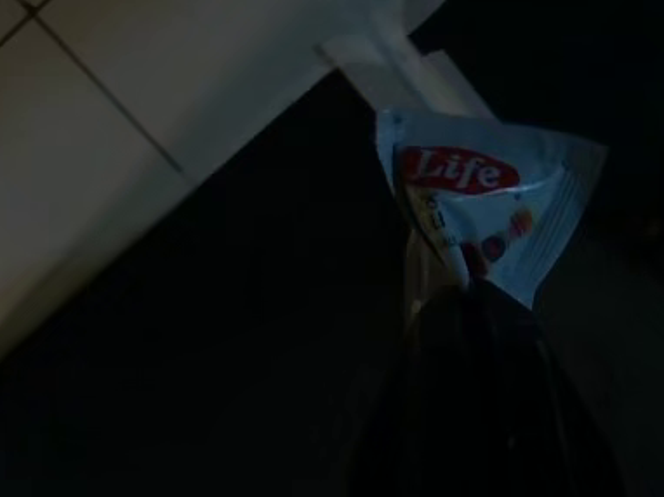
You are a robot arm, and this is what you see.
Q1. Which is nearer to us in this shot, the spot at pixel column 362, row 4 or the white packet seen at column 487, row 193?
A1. the white packet seen at column 487, row 193

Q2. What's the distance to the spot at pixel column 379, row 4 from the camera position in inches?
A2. approximately 20.1 inches

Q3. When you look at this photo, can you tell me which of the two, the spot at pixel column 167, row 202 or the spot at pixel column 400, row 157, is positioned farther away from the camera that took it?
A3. the spot at pixel column 167, row 202

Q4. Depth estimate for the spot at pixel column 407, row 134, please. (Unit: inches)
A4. approximately 5.1 inches

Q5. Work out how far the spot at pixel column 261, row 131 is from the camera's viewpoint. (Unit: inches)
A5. approximately 21.3 inches

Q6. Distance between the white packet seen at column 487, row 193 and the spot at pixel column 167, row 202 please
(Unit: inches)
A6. approximately 18.2 inches

